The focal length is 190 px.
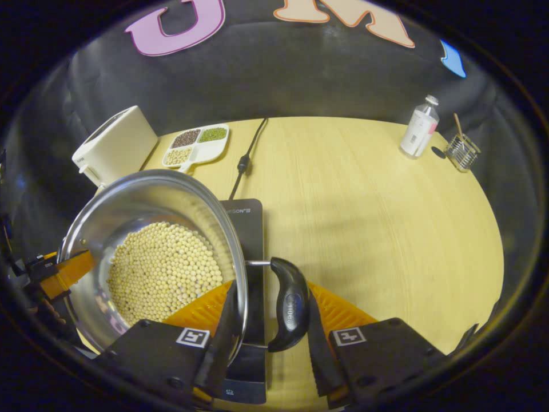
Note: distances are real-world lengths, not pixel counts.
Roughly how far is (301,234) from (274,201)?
0.244ft

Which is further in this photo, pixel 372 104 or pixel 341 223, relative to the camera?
pixel 372 104

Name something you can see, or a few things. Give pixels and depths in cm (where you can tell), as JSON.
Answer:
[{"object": "pot", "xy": [153, 200], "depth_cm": 18.9}, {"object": "small bottle", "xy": [419, 126]}, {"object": "wire holder", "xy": [462, 151]}]

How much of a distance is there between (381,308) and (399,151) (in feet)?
1.241

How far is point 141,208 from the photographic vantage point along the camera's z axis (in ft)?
0.638

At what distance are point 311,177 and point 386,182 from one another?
14.8cm

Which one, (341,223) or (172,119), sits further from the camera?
(172,119)

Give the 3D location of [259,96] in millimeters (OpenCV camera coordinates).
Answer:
(-35, -321, 396)

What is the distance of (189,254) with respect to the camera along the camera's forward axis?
7.58 inches

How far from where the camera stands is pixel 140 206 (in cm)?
19.2

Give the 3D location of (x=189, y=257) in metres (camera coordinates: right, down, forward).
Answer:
(-0.100, 0.069, 0.190)

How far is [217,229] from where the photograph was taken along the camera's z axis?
15.8cm

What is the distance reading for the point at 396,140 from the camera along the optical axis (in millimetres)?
374

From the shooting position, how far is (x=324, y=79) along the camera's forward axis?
0.341m

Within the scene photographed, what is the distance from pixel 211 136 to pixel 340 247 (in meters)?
0.373

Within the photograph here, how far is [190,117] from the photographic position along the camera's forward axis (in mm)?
430

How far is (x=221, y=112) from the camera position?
43.3 centimetres

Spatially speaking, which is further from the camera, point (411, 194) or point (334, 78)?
point (334, 78)
